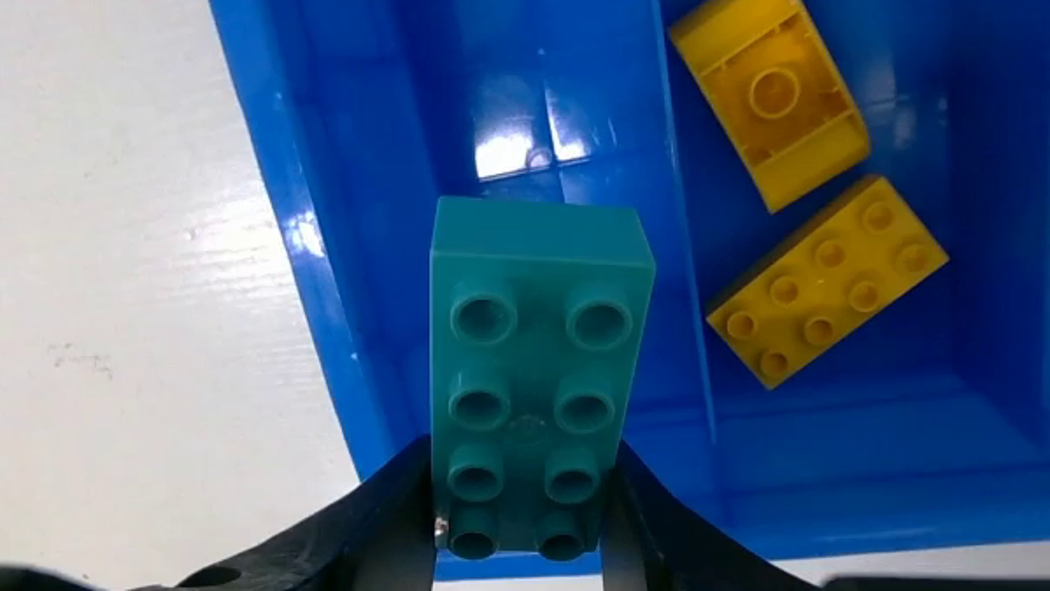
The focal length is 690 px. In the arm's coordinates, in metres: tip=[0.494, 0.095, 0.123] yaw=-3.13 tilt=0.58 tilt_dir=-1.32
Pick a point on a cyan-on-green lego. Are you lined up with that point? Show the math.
Cyan-on-green lego: at (540, 286)
Where the gripper would land: (519, 453)
Error right in the picture ≈ 0.012 m
Error up in the picture ≈ 0.044 m
Picture right, in the arm's axes = (cos(yaw), sin(yaw)) = (cos(-3.13), sin(-3.13)) = (-1.000, -0.012)
Picture up, in the arm's axes = (-sin(yaw), cos(yaw)) = (0.012, -1.000)
Move = error right · picture right + error up · picture up = 0.012 · (-1.000, -0.012) + 0.044 · (0.012, -1.000) = (-0.011, -0.044) m
New position = tip + move = (0.494, 0.095) + (-0.011, -0.044) = (0.483, 0.051) m
Length of the move = √((-0.011)² + (-0.044)²) = 0.045 m
Lined up (within 0.02 m)? 0.045 ≥ 0.02, so no
